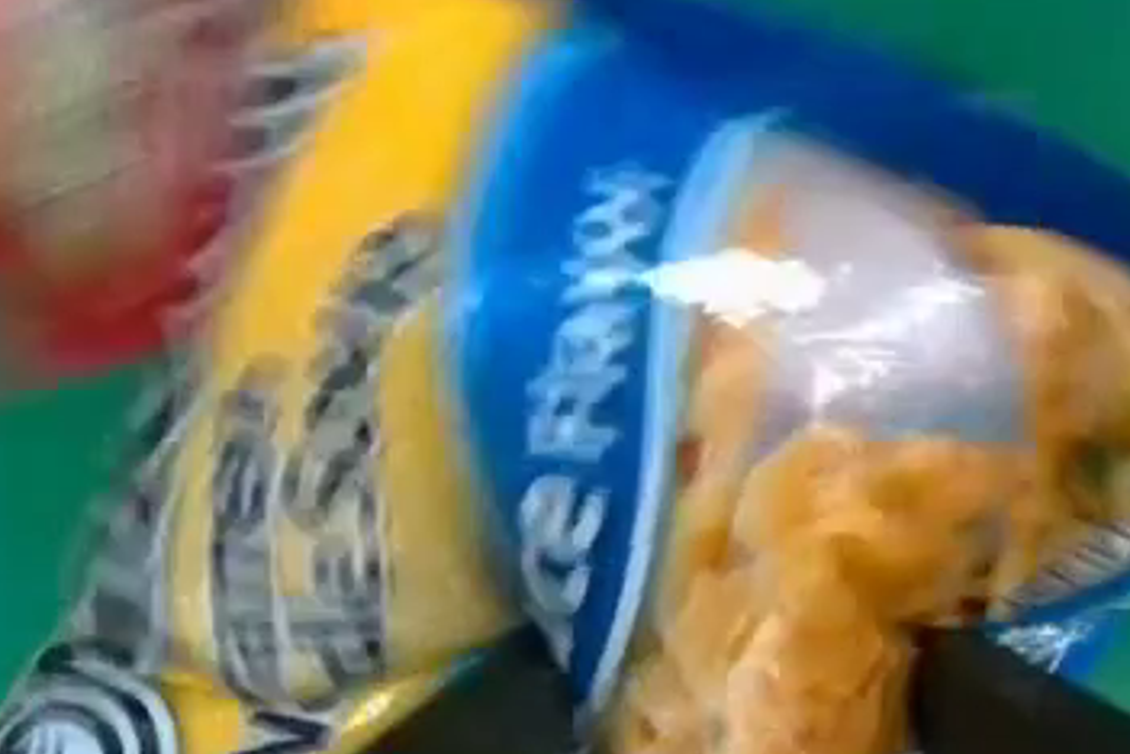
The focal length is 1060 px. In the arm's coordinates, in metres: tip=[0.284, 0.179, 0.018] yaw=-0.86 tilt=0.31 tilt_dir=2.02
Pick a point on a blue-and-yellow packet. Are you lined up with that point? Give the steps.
Blue-and-yellow packet: at (709, 478)
Spot straight below the gripper: (771, 681)
Error right in the picture ~ -0.004 m
Error up in the picture ~ 0.023 m
Picture right, in the arm's axes = (cos(yaw), sin(yaw)) = (cos(-0.86), sin(-0.86)) = (0.652, -0.758)
Picture up, in the arm's axes = (-sin(yaw), cos(yaw)) = (0.758, 0.652)
Move = error right * picture right + error up * picture up = -0.004 * (0.652, -0.758) + 0.023 * (0.758, 0.652) = (0.015, 0.018) m
New position = tip + move = (0.284, 0.179) + (0.015, 0.018) = (0.299, 0.197) m
Distance to move = sqrt(0.015**2 + 0.018**2) = 0.023 m
Lined up (within 0.02 m)? 0.023 >= 0.02, so no
